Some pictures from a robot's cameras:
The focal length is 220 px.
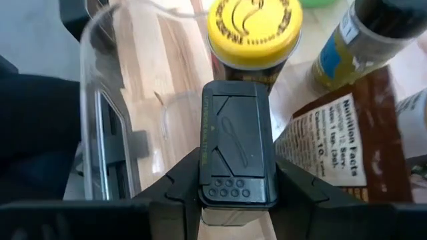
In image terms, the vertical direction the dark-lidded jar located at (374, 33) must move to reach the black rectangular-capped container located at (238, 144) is down.
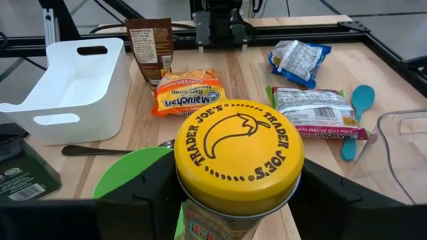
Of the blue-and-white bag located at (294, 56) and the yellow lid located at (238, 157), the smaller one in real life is the yellow lid.
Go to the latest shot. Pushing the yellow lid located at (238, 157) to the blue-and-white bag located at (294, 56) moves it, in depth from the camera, farther
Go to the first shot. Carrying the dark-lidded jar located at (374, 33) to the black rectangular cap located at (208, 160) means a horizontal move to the left in the frame.
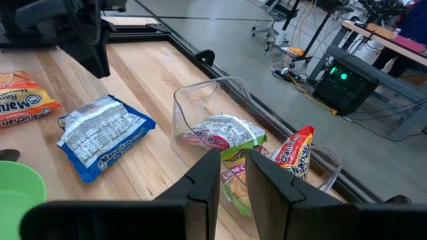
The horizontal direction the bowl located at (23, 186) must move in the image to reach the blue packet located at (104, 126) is right.
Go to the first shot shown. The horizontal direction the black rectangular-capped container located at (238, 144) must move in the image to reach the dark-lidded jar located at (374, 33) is right.
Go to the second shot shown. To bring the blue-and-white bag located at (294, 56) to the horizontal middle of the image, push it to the left.
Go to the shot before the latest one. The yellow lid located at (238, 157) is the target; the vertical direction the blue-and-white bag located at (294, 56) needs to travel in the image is down.
